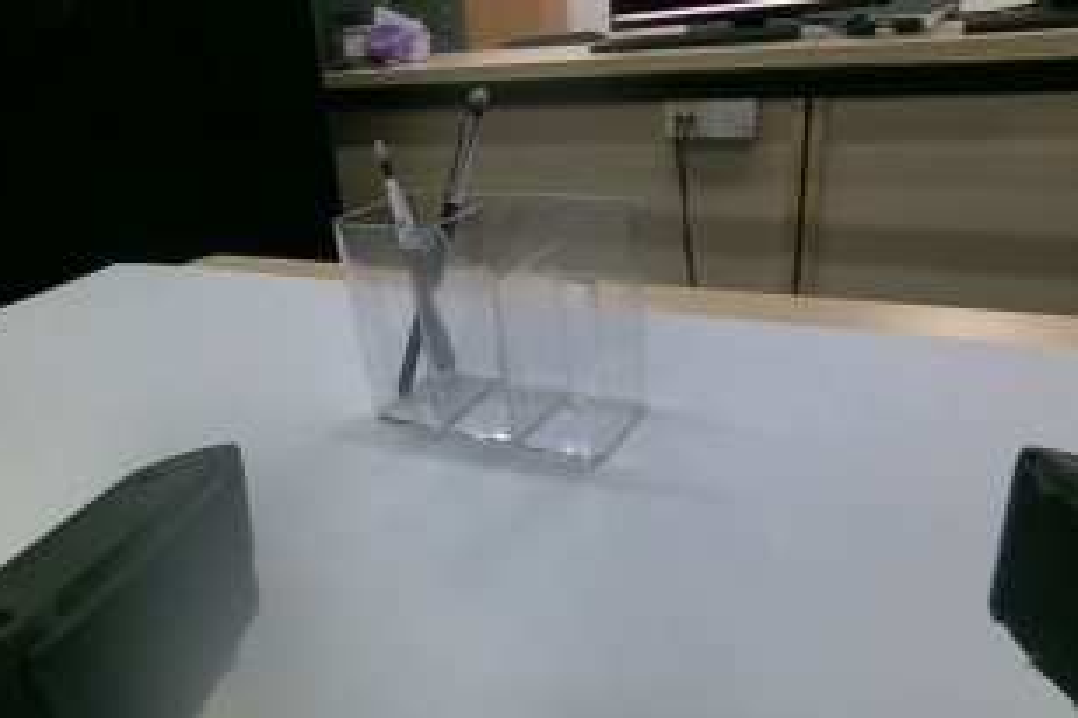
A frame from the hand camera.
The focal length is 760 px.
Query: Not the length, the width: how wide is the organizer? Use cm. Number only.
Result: 13.7
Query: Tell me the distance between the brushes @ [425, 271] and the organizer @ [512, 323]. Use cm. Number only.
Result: 4.5
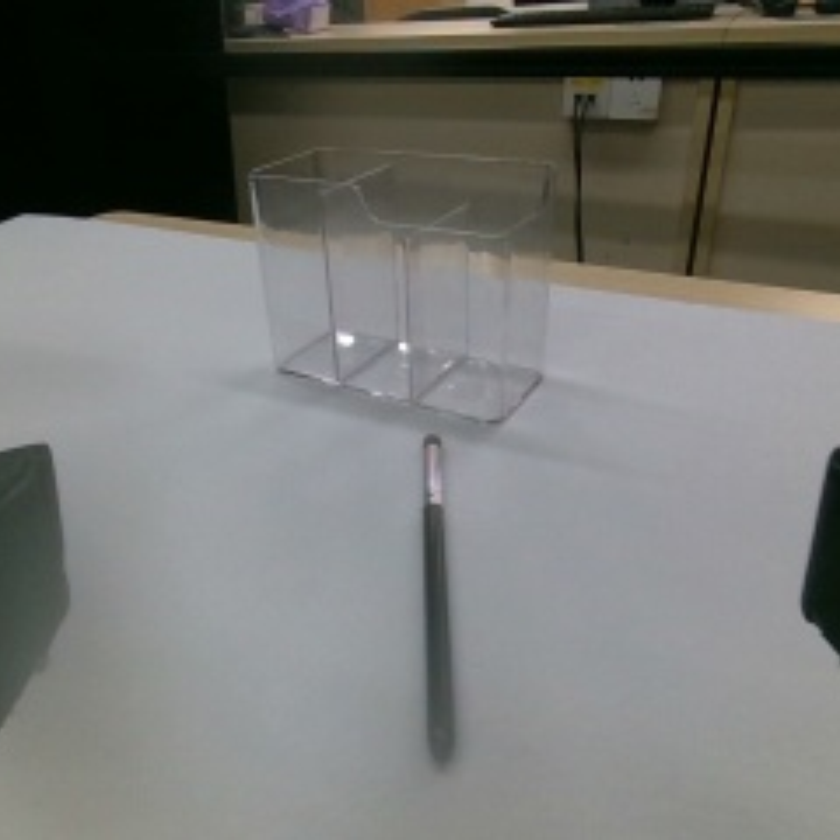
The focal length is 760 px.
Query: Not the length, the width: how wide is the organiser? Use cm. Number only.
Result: 13.2
